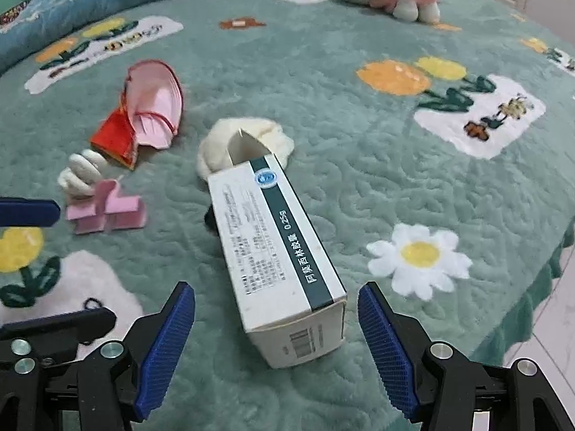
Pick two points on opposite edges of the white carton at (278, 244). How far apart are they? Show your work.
Physical span ≈ 4.3 cm
Edges: (228, 269), (313, 227)
Span in the image = √((313 − 228)² + (269 − 227)²) = 95 px
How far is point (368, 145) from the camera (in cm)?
27.0
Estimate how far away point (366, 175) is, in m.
0.249
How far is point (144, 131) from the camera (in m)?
0.287
